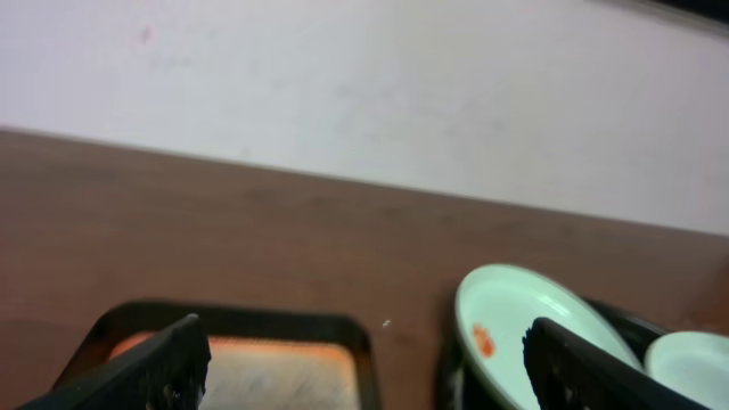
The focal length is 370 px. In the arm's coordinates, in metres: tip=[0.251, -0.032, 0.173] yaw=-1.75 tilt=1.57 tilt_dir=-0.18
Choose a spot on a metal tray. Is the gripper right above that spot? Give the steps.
Metal tray: pixel (285, 365)
Spot straight below the gripper: below the picture
Offset right in the picture: about -0.022 m
Offset up in the picture: about 0.127 m
Picture right, in the arm's axes = (cos(yaw), sin(yaw)) = (cos(-1.75), sin(-1.75)) = (-0.178, -0.984)
Picture up, in the arm's axes = (-sin(yaw), cos(yaw)) = (0.984, -0.178)
Move = offset right * picture right + offset up * picture up = -0.022 * (-0.178, -0.984) + 0.127 * (0.984, -0.178) = (0.129, -0.001) m
Target = tip + move = (0.251, -0.032) + (0.129, -0.001) = (0.380, -0.033) m
Distance to move = sqrt(0.129^2 + (-0.001)^2) = 0.129 m
Lined up (within 0.02 m)? 0.129 >= 0.02, so no
